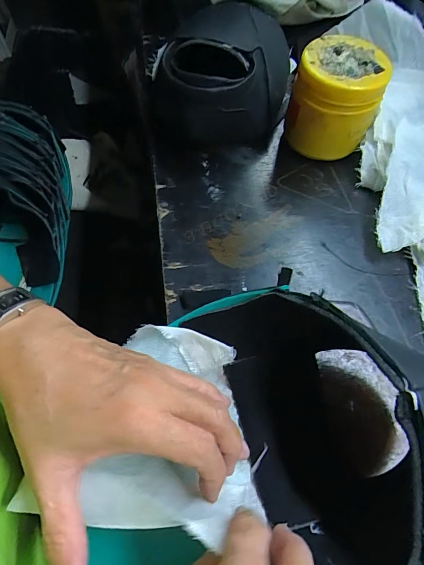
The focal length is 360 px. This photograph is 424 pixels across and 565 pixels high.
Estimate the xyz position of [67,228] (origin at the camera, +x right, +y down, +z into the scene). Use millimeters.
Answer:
(-234, -88, 575)

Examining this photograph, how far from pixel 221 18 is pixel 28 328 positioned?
0.48m

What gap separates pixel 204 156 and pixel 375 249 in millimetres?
216

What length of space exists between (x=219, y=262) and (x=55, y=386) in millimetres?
198

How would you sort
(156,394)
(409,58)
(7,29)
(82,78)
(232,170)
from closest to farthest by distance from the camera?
(156,394)
(232,170)
(409,58)
(82,78)
(7,29)

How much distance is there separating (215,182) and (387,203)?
0.18 metres

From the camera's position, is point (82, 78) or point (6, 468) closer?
point (6, 468)

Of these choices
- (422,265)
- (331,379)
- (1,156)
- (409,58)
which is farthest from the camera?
(1,156)

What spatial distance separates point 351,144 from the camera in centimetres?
38.8

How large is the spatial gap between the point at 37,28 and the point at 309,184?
0.99m

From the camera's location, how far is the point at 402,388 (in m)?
0.18

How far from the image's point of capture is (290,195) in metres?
0.39

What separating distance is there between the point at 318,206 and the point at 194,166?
14.9cm

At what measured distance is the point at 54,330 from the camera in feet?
0.71

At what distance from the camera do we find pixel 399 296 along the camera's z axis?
33.9 cm

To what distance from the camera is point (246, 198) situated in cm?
38.6

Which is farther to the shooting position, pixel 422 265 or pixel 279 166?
pixel 279 166

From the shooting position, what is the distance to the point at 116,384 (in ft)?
0.64

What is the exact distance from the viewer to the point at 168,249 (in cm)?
35.0

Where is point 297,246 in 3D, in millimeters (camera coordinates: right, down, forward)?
(87, -37, 361)

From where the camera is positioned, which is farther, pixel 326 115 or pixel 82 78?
pixel 82 78

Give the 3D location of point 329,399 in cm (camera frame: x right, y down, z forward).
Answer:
(9.0, 8.9, 27.1)

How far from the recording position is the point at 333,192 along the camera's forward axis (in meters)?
0.40
